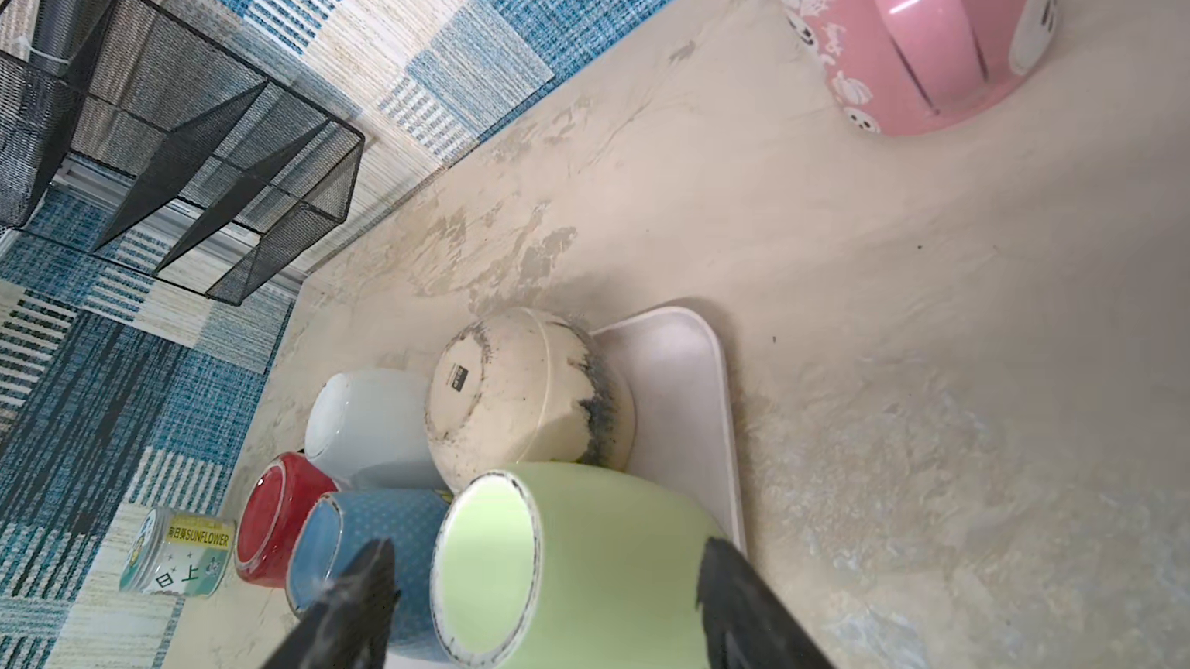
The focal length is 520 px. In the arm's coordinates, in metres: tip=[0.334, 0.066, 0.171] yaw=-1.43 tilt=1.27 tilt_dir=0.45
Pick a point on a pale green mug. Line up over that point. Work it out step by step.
Pale green mug: at (569, 547)
Where the gripper would land: (863, 653)
Offset right in the picture: about -0.048 m
Offset up in the picture: about 0.023 m
Picture right, in the arm's axes = (cos(yaw), sin(yaw)) = (cos(-1.43), sin(-1.43)) = (0.140, -0.990)
Picture up, in the arm's axes = (-sin(yaw), cos(yaw)) = (0.990, 0.140)
Move = offset right * picture right + offset up * picture up = -0.048 * (0.140, -0.990) + 0.023 * (0.990, 0.140) = (0.016, 0.051) m
New position = tip + move = (0.334, 0.066) + (0.016, 0.051) = (0.350, 0.117) m
Distance to move = sqrt(0.016^2 + 0.051^2) = 0.053 m
Lined up already (within 0.02 m)? 0.053 >= 0.02, so no
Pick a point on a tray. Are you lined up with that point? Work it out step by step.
Tray: at (662, 347)
Where the gripper would land: (863, 653)
Offset right in the picture: about -0.057 m
Offset up in the picture: about 0.137 m
Picture right, in the arm's axes = (cos(yaw), sin(yaw)) = (cos(-1.43), sin(-1.43)) = (0.140, -0.990)
Picture up, in the arm's axes = (-sin(yaw), cos(yaw)) = (0.990, 0.140)
Move = offset right * picture right + offset up * picture up = -0.057 * (0.140, -0.990) + 0.137 * (0.990, 0.140) = (0.128, 0.076) m
New position = tip + move = (0.334, 0.066) + (0.128, 0.076) = (0.462, 0.142) m
Distance to move = sqrt(0.128^2 + 0.076^2) = 0.149 m
Lined up (within 0.02 m)? 0.149 >= 0.02, so no
